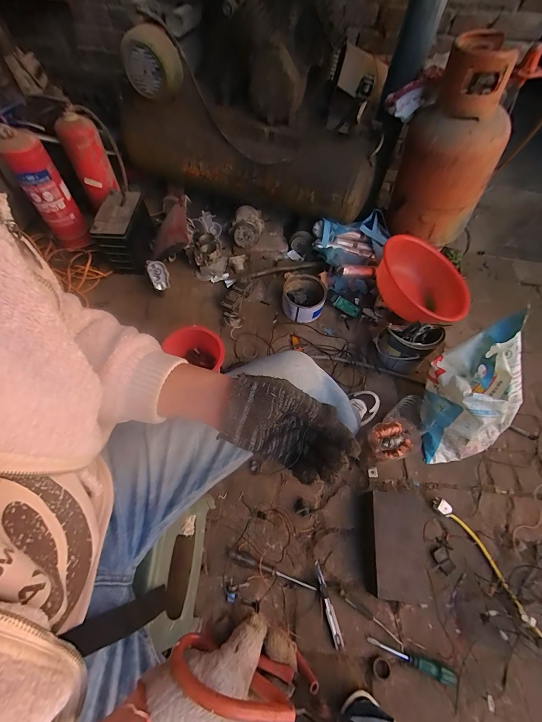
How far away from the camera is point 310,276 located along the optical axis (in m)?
1.090

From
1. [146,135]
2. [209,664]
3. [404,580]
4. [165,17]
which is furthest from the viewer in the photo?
[146,135]

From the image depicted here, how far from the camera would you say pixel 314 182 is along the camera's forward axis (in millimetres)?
1063

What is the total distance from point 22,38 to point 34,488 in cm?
178.3

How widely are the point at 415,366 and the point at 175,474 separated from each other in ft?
2.679

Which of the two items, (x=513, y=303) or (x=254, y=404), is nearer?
(x=254, y=404)

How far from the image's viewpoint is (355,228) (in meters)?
1.217

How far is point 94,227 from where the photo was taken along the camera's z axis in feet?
3.346

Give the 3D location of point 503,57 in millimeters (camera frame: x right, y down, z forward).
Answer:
(633, -826, 830)

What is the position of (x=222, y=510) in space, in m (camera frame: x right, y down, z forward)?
(-0.122, 0.381, 0.783)

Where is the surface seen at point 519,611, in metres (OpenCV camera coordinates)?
(0.552, 0.556, 0.680)

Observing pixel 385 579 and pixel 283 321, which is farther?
pixel 283 321

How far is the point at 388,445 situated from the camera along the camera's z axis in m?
0.734

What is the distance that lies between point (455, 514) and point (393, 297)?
0.655m

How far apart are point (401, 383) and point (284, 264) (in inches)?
24.90

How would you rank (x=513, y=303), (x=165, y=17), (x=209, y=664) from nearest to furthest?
(x=209, y=664) → (x=165, y=17) → (x=513, y=303)

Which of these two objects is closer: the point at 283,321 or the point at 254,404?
the point at 254,404

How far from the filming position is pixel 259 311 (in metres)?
1.130

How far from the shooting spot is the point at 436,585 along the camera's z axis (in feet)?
2.364

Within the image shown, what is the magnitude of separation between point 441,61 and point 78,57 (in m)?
1.348

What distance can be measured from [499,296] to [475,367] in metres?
0.641

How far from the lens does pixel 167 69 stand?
0.856m

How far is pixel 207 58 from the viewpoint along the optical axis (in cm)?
92.2
